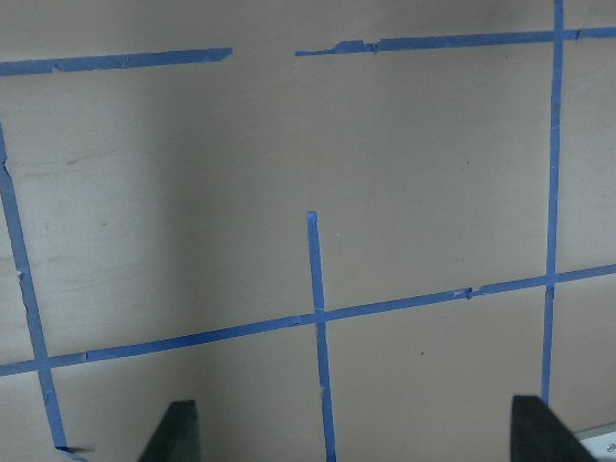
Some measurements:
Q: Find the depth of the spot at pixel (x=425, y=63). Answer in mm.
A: 450 mm
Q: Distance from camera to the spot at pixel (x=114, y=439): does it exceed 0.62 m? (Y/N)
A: N
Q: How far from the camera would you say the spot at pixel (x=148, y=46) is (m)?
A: 0.399 m
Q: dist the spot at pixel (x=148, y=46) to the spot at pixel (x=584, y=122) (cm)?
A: 40.8 cm
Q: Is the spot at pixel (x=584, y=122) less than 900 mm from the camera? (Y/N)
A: Y
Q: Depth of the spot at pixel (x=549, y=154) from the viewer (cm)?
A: 49.7 cm
